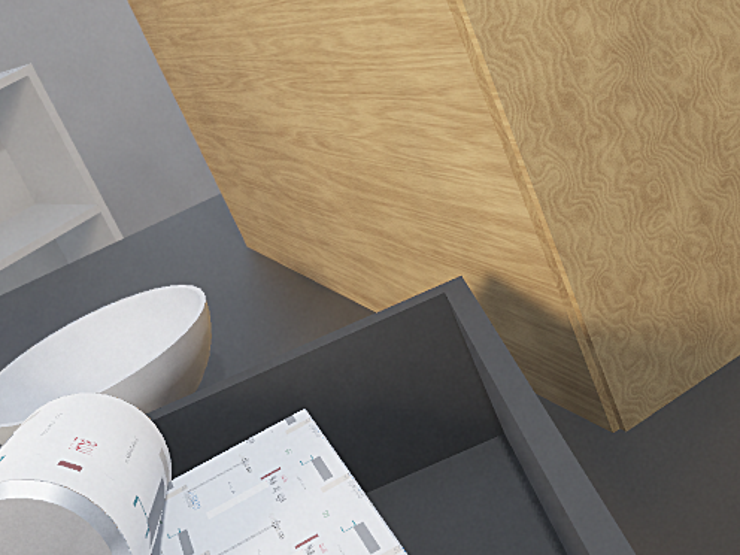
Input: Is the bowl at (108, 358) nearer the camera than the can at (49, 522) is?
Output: nope
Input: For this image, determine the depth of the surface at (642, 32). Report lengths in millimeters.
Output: That's 414 millimeters.
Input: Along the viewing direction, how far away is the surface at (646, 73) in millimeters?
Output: Looks like 419 millimeters.
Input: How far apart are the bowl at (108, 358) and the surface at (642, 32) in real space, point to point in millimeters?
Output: roughly 423 millimeters
